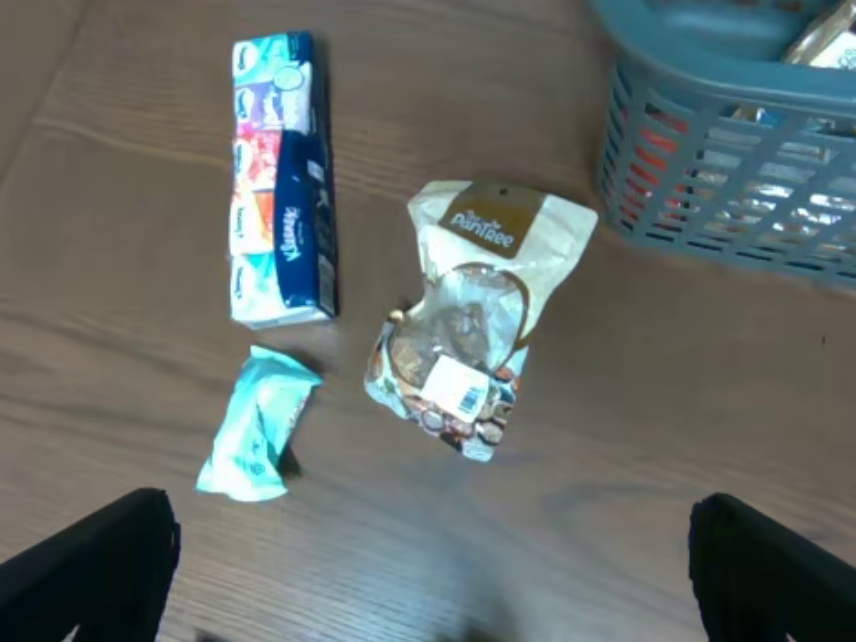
Input: Turn this picture upside down. Is the snack pouch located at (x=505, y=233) then on the right or left of the teal packet located at (x=277, y=383)?
Output: Left.
Input: Using column numbers that increase to the right, is the column of the teal packet located at (x=277, y=383) the bigger number compared with the snack pouch?
Output: No.
